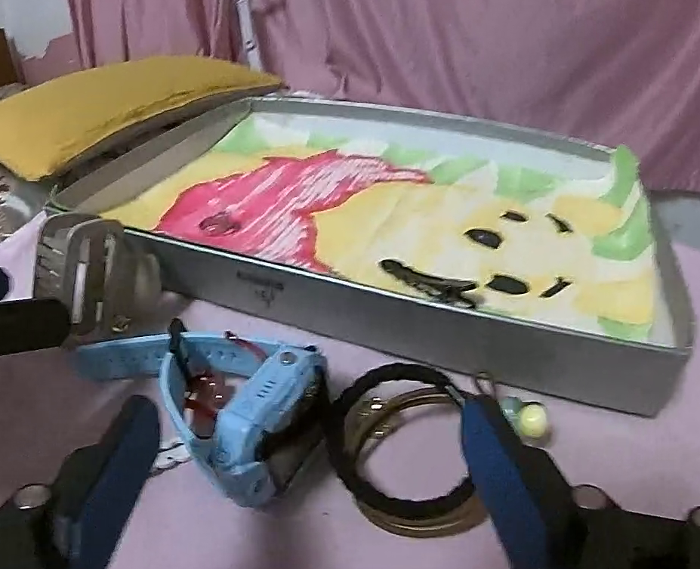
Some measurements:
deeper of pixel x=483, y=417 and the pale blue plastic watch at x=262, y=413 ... pale blue plastic watch at x=262, y=413
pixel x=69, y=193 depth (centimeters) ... 25.8
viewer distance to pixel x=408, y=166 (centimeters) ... 35.5
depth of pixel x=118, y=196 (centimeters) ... 30.0
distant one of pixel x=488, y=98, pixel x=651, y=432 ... pixel x=488, y=98
